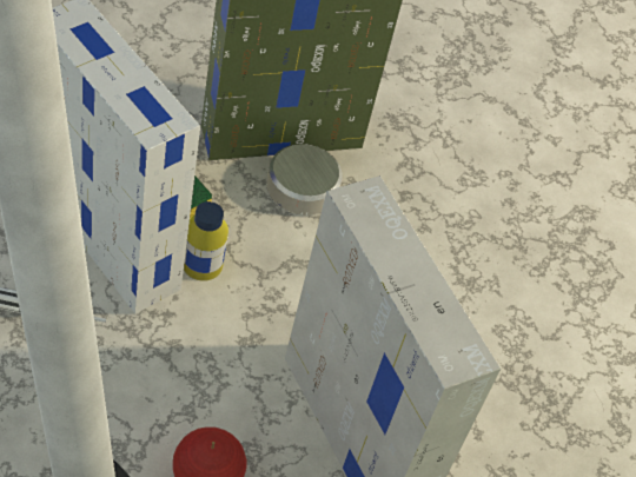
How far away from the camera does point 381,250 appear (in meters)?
1.123

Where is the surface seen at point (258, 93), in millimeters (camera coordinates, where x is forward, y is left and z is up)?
(1451, 67, 162)

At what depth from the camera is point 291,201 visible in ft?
4.852

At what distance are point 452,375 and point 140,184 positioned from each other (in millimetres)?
358

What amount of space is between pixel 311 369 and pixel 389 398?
17.4cm

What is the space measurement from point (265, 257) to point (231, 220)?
0.204 feet

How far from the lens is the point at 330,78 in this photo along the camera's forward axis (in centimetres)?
145.9

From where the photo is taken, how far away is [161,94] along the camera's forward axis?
121.5 centimetres

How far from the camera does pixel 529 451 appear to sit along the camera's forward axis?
1.356 metres

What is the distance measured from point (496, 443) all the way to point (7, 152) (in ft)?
2.405

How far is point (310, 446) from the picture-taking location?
1320mm

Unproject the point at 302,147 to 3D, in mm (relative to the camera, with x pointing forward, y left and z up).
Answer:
(1515, 19, 106)

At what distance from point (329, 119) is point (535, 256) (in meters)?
0.287

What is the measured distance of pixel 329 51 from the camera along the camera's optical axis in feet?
4.666

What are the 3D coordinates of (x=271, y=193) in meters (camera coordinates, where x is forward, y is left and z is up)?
(1.497, 0.054, 0.052)

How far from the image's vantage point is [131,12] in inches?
65.20

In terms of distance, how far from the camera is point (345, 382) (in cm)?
123.8
